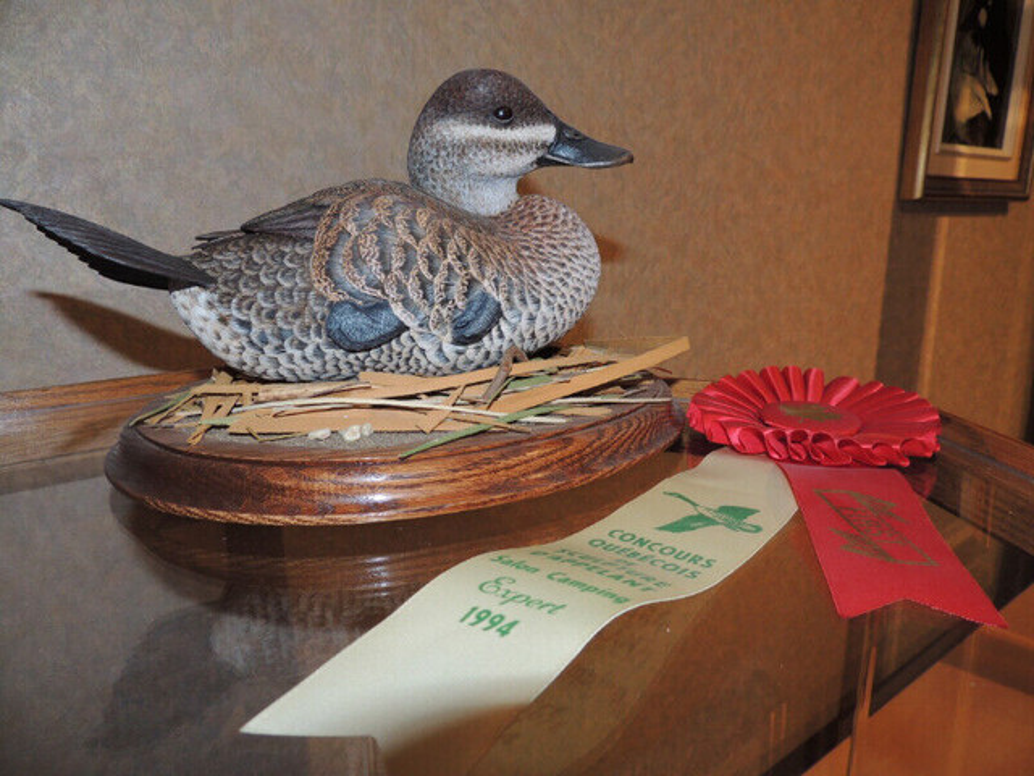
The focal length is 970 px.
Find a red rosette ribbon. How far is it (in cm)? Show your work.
Position in the image: (850, 480)
Opposite edges: (753, 374), (989, 623)
Apparent size = √((989 - 753)² + (623 - 374)²) = 343 px
Physical size ≈ 15.8 cm
Distance from the camera = focal length × physical size / apparent size = 970 × 15.8 / 343 = 44.7 cm
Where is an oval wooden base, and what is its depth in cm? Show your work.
Position in the image: (382, 468)
Opposite edges: (120, 487), (677, 434)
Apparent size = √((677 - 120)² + (487 - 434)²) = 560 px
Physical size ≈ 21.5 cm
Distance from the camera = focal length × physical size / apparent size = 970 × 21.5 / 560 = 37.2 cm
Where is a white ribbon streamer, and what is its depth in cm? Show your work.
Position in the image: (533, 615)
Opposite edges: (247, 731), (786, 484)
Apparent size = √((786 - 247)² + (731 - 484)²) = 593 px
Physical size ≈ 19.2 cm
Distance from the camera = focal length × physical size / apparent size = 970 × 19.2 / 593 = 31.4 cm
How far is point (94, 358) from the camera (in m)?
0.559
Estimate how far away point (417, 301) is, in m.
0.410
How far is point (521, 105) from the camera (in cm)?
46.3
